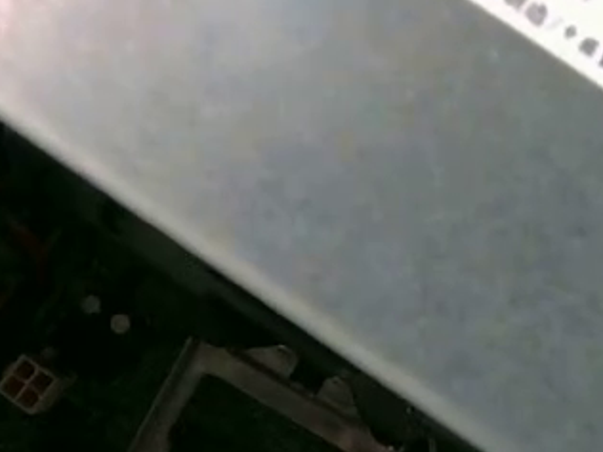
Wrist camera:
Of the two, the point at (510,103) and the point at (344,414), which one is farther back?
The point at (344,414)

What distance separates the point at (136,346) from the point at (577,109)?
15.2 centimetres

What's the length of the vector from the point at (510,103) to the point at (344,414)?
12.0 centimetres

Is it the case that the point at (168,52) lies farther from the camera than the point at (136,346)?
No

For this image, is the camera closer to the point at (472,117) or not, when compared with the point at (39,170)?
Yes

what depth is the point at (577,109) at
3.8 centimetres

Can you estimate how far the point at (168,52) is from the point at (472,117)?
1.6 centimetres

